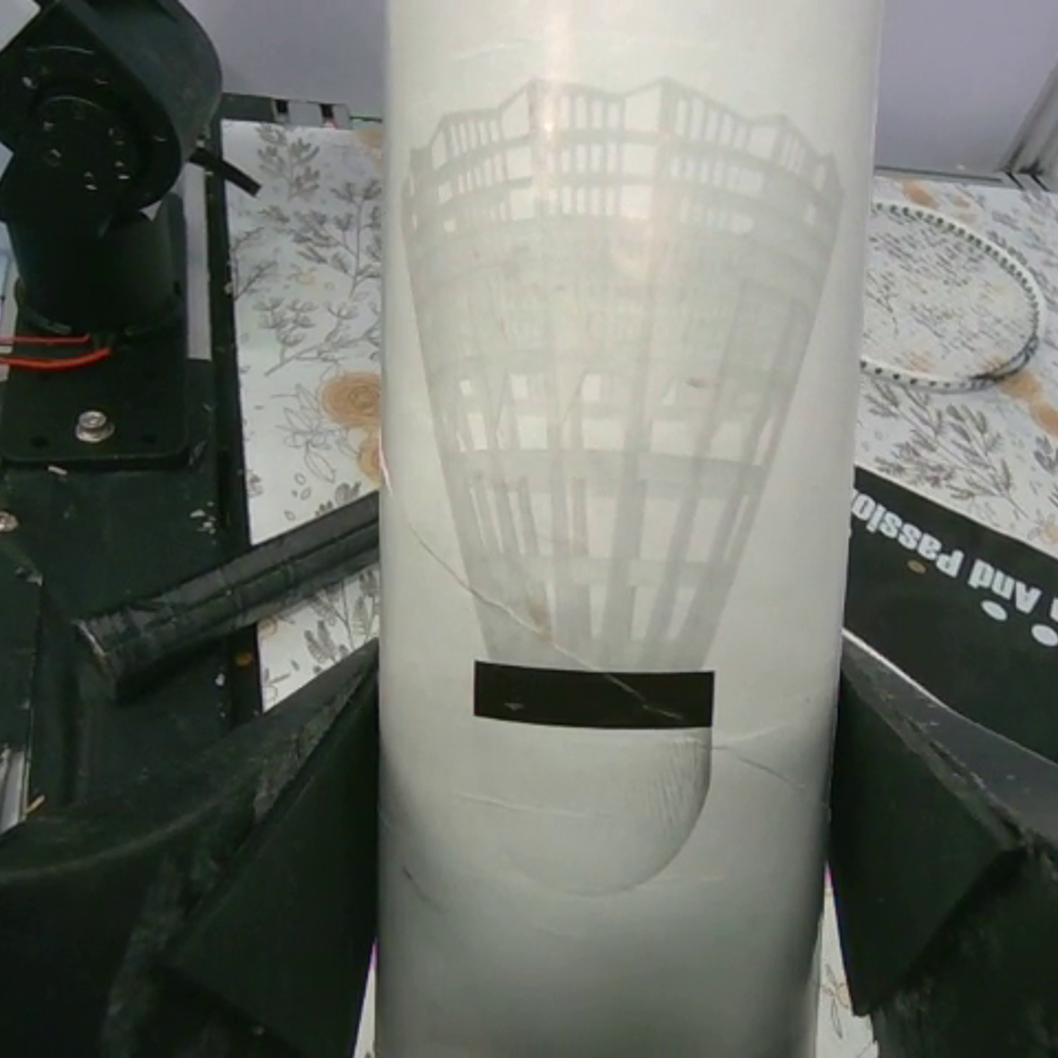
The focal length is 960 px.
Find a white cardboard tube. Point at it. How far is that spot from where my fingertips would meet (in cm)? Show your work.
Where the fingertips would meet: at (605, 657), depth ≈ 14.9 cm
White cardboard tube: at (631, 137), depth ≈ 9.4 cm
Ahead = object depth − fingertip depth = 9.4 − 14.9 = -5.5 cm
Right of the fingertips ≈ 0.3 cm
Down from the fingertips ≈ -5.8 cm
Total distance = √(ahead² + right² + down²) = √((-5.5)² + 0.3² + (-5.8)²) = 8.0 cm
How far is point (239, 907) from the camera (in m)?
0.082
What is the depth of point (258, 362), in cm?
45.2
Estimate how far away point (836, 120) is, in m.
0.102
